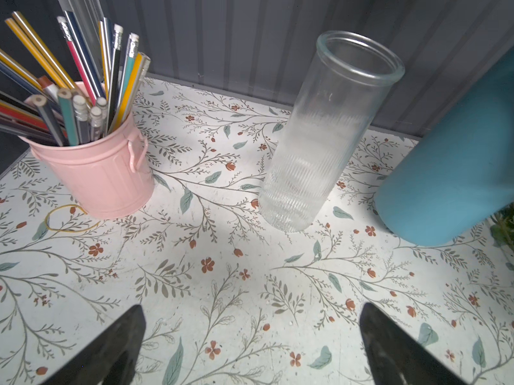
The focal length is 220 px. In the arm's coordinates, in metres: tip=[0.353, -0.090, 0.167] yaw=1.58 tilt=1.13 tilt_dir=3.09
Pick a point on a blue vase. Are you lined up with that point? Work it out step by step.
Blue vase: pixel (466, 171)
Where the gripper would land if lowered straight down: (227, 348)
Offset right in the image ≈ 0.209 m
Offset up in the image ≈ 0.121 m
Image right, in the arm's axes = (cos(yaw), sin(yaw)) = (cos(1.58), sin(1.58)) = (-0.009, 1.000)
Image up, in the arm's axes = (-sin(yaw), cos(yaw)) = (-1.000, -0.009)
Move = offset right × image right + offset up × image up = 0.209 × (-0.009, 1.000) + 0.121 × (-1.000, -0.009) = (-0.123, 0.208) m
New position = tip + move = (0.353, -0.090) + (-0.123, 0.208) = (0.230, 0.118) m
Length of the move = √((-0.123)² + 0.208²) = 0.242 m
Lined up (within 0.02 m)? 0.242 ≥ 0.02, so no
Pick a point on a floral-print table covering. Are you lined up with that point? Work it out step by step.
Floral-print table covering: pixel (252, 297)
Where the gripper would land if lowered straight down: (227, 348)
Offset right in the image ≈ 0.025 m
Offset up in the image ≈ 0.046 m
Image right, in the arm's axes = (cos(yaw), sin(yaw)) = (cos(1.58), sin(1.58)) = (-0.009, 1.000)
Image up, in the arm's axes = (-sin(yaw), cos(yaw)) = (-1.000, -0.009)
Move = offset right × image right + offset up × image up = 0.025 × (-0.009, 1.000) + 0.046 × (-1.000, -0.009) = (-0.046, 0.025) m
New position = tip + move = (0.353, -0.090) + (-0.046, 0.025) = (0.307, -0.065) m
Length of the move = √((-0.046)² + 0.025²) = 0.052 m
Lined up (within 0.02 m)? 0.052 ≥ 0.02, so no
